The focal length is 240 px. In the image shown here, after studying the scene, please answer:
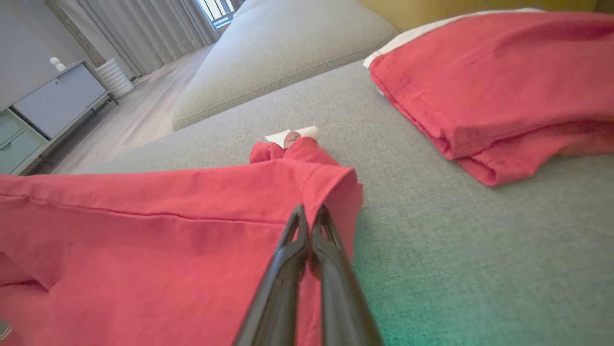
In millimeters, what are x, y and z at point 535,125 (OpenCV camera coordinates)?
(122, -36, 122)

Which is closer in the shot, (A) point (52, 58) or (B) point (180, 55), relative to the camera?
(A) point (52, 58)

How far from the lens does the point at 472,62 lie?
16.0cm

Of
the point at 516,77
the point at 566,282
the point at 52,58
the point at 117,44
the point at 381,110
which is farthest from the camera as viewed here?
the point at 117,44

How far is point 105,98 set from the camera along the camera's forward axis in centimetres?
239.2

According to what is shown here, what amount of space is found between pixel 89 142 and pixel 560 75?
2655 millimetres

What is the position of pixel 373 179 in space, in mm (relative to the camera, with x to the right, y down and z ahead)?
(44, -8, 156)

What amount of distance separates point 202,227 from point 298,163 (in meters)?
0.07

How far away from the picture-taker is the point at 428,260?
115mm

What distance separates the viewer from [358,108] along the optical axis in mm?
218

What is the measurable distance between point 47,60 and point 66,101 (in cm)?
72.6

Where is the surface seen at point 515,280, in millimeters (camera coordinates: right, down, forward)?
(91, 39, 100)

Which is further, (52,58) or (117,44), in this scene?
(117,44)

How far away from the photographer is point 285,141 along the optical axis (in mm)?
168

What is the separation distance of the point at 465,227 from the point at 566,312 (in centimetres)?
4.9

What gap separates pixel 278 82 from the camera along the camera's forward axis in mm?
469

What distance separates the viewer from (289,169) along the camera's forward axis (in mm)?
135

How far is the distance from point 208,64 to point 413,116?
2.151ft

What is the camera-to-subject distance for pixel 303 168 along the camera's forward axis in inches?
4.90

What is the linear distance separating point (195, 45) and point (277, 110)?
147.13 inches

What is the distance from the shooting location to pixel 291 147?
156 millimetres

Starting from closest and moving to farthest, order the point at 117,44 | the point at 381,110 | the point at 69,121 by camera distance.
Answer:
the point at 381,110 < the point at 69,121 < the point at 117,44

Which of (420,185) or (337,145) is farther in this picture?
(337,145)
